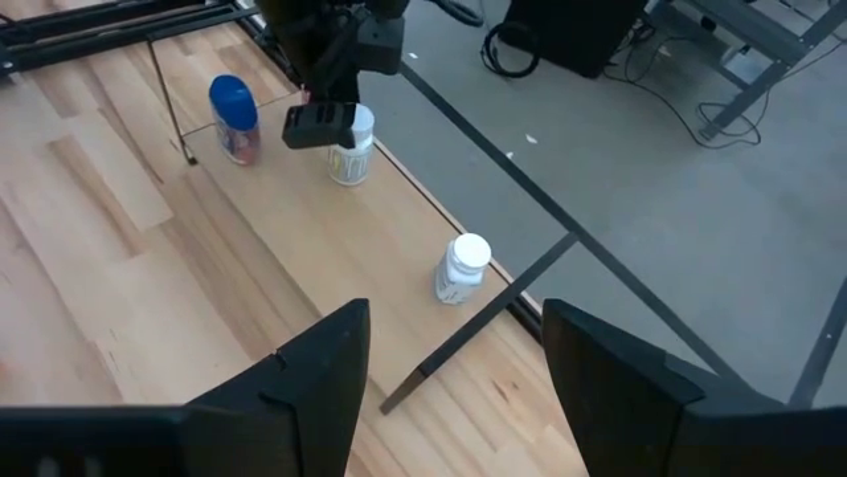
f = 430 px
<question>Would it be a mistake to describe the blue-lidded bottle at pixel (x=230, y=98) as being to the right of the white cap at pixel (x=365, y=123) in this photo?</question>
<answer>yes</answer>
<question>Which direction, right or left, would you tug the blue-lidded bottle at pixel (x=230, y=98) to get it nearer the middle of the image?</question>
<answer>right</answer>
